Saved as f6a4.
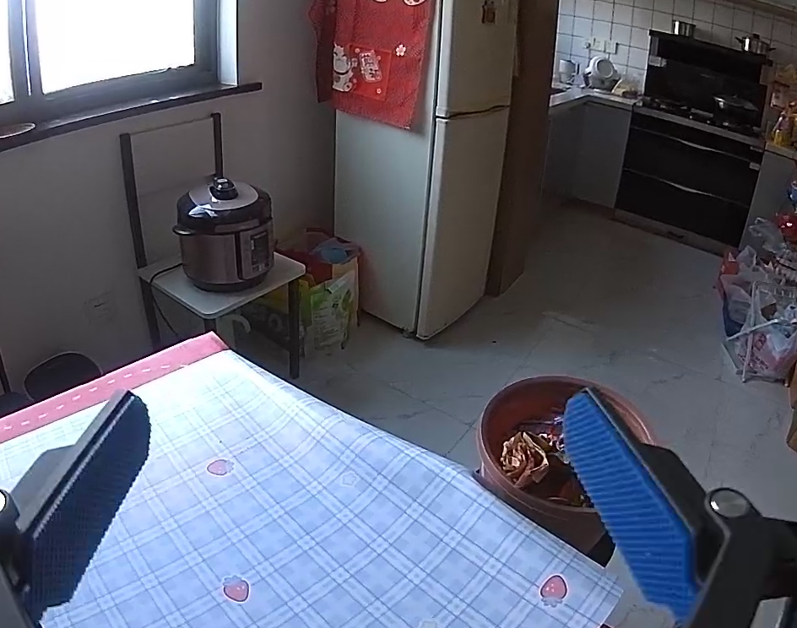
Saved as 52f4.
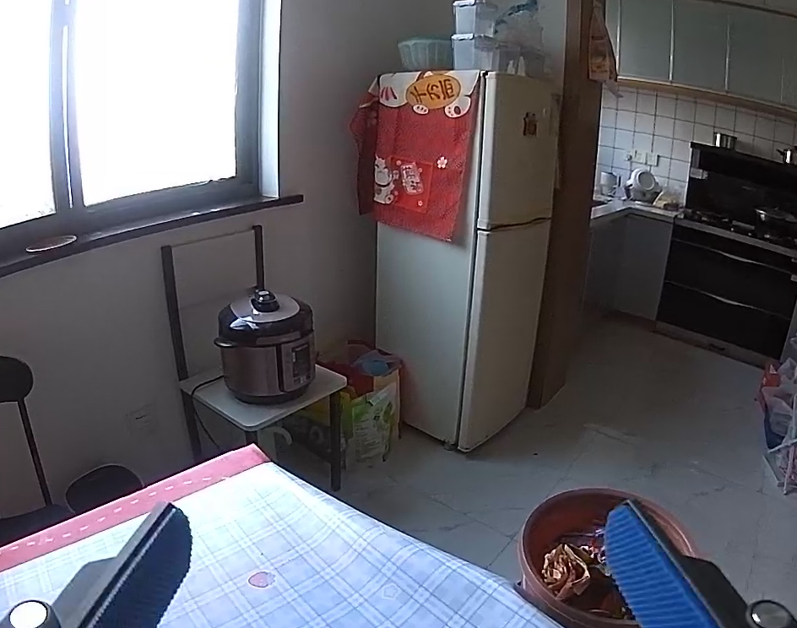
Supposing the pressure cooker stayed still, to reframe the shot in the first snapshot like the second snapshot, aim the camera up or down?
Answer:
Up.
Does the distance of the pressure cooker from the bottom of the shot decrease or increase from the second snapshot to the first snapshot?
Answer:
Increase.
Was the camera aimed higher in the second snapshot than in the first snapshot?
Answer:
Yes.
